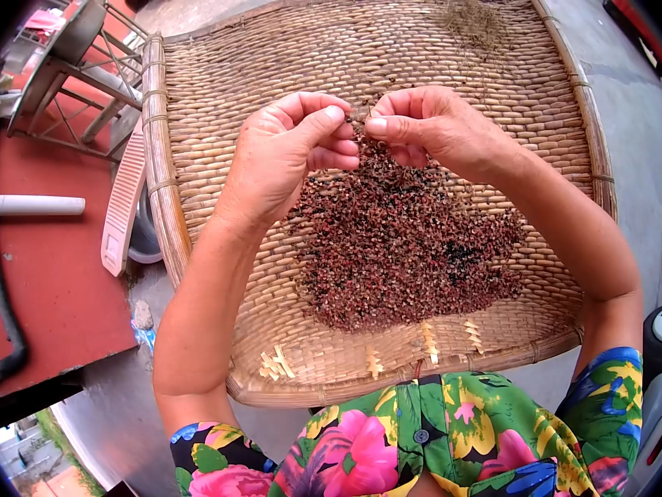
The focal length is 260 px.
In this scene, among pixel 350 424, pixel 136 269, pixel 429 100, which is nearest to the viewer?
pixel 429 100

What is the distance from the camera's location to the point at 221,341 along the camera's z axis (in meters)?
0.204

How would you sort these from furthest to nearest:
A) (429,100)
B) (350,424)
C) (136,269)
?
(136,269), (350,424), (429,100)

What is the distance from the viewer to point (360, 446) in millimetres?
175

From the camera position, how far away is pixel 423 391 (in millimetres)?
218

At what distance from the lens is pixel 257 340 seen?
0.325 metres

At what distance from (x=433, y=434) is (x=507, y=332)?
201mm

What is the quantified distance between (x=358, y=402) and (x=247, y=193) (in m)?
0.247

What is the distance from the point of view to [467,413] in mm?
182

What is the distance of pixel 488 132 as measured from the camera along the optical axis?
0.137 metres

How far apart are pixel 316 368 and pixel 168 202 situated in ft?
0.967

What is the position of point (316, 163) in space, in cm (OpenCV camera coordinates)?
(-1.2, -7.0, 20.3)

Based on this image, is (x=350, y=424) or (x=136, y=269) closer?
(x=350, y=424)

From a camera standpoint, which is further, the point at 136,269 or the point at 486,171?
the point at 136,269

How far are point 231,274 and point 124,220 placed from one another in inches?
34.48

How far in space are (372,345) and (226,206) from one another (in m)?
0.276

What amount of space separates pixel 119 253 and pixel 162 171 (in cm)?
79.4

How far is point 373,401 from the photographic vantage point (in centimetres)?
24.6

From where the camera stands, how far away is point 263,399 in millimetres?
262

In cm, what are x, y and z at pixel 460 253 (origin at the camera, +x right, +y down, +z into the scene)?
(17.9, 0.6, 32.1)

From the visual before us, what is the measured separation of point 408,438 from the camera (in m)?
0.186

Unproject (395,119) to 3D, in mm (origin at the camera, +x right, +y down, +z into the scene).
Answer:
(46, -92, 162)
